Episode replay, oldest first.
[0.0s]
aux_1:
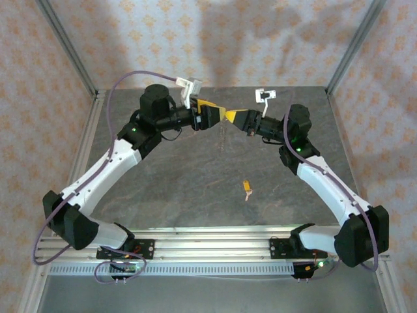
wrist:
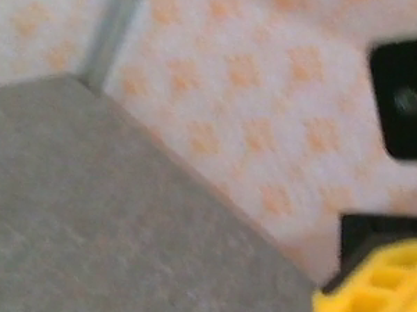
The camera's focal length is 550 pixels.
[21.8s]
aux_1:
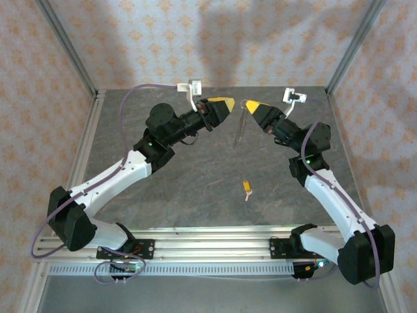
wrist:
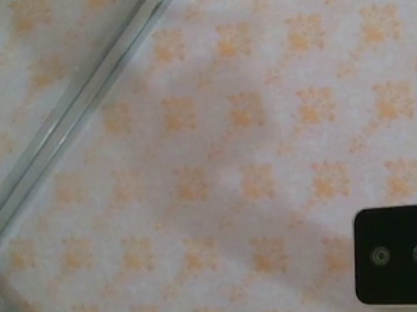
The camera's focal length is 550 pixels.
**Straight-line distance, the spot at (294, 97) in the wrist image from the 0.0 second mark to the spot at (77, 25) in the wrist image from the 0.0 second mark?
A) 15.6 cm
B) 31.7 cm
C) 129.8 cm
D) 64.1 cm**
B) 31.7 cm

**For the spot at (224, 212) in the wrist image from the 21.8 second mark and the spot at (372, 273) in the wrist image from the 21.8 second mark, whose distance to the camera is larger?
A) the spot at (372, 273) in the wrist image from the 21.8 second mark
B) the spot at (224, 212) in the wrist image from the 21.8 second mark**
B) the spot at (224, 212) in the wrist image from the 21.8 second mark

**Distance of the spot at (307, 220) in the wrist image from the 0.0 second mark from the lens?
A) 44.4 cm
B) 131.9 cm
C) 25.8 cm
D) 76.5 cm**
D) 76.5 cm

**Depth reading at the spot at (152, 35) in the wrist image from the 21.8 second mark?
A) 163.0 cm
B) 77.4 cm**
B) 77.4 cm

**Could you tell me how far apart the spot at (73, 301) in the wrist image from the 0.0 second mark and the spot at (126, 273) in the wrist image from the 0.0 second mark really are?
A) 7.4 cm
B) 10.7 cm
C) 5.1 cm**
A) 7.4 cm

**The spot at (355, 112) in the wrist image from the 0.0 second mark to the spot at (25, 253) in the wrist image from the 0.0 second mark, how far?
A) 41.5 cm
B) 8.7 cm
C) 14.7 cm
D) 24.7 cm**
A) 41.5 cm

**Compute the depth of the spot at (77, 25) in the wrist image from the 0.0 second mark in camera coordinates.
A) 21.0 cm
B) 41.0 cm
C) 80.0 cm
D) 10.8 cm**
C) 80.0 cm

